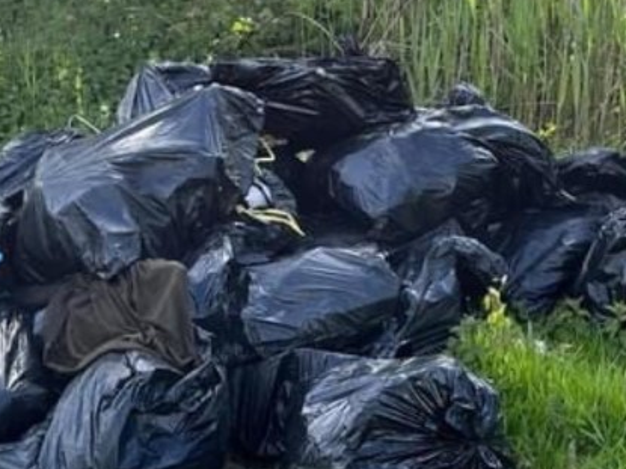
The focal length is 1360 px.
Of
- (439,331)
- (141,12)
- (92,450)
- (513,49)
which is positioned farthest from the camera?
(141,12)

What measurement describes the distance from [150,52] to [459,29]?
1448mm

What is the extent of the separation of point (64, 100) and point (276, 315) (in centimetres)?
248

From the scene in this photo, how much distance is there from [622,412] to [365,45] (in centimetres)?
264

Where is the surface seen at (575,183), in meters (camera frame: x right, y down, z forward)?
(0.78, -0.15, 4.17)

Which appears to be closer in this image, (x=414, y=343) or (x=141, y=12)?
(x=414, y=343)

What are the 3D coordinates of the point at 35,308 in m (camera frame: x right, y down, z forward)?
(-0.71, 0.19, 3.46)

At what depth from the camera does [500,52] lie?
5.16 metres

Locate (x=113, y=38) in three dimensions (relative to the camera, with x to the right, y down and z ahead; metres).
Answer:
(-0.90, -0.89, 6.12)

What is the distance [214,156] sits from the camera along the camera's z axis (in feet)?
11.5

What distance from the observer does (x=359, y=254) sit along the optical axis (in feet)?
11.8

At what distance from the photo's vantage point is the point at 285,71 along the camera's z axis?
404 cm

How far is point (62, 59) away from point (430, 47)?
5.40ft

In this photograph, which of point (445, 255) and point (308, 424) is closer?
point (308, 424)

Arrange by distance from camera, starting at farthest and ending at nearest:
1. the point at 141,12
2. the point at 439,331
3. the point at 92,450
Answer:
the point at 141,12
the point at 439,331
the point at 92,450

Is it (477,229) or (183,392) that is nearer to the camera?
(183,392)

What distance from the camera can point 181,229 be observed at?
3.52 m

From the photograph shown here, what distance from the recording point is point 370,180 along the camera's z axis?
386cm

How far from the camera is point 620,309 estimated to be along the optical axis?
3679mm

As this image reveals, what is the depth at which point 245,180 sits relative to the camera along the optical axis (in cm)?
359

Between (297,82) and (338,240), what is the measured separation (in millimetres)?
511

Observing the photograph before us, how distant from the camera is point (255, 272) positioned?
11.5 feet

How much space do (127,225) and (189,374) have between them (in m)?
0.46
